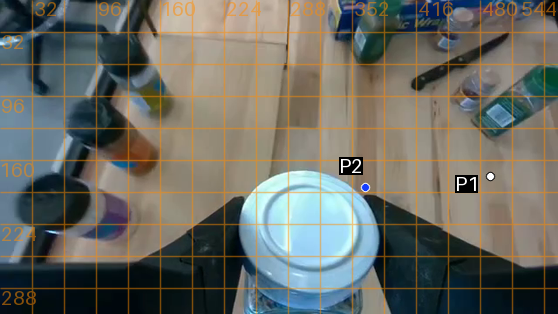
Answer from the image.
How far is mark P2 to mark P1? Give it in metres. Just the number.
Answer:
0.177
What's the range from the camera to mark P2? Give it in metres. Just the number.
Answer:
0.382
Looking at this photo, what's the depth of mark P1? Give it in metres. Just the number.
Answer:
0.389
